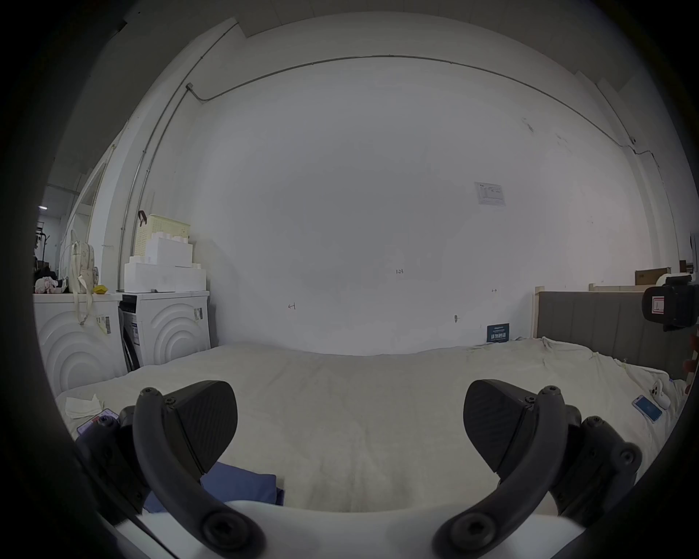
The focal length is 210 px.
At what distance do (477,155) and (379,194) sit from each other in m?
0.805

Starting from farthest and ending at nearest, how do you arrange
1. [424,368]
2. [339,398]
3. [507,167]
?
[507,167]
[424,368]
[339,398]

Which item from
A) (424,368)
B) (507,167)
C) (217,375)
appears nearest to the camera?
(217,375)

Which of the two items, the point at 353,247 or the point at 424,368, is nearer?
the point at 424,368

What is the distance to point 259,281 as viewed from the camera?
4.120 feet

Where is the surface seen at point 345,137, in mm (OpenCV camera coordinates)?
(-35, -993, 1218)

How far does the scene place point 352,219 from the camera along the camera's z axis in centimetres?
119.6

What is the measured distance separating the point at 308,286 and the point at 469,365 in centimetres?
95.7

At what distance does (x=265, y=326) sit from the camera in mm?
1239

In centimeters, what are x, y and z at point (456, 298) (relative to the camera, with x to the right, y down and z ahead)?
(62.4, 10.5, 110.8)

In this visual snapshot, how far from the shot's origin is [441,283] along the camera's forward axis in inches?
44.22

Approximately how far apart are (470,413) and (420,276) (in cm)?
112.3

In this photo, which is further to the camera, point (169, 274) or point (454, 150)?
point (454, 150)

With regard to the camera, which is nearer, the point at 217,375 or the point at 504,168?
the point at 217,375

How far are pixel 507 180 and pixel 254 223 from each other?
1.804 m

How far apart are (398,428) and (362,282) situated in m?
0.833

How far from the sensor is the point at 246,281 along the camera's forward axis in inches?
49.96

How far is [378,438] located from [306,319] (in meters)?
0.886

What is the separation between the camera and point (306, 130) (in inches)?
49.41

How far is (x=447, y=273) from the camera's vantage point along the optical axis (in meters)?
1.121

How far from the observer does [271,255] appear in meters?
1.251

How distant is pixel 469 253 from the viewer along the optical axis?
1.107m

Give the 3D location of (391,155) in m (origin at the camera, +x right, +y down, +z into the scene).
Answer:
(0.267, -0.815, 1.179)
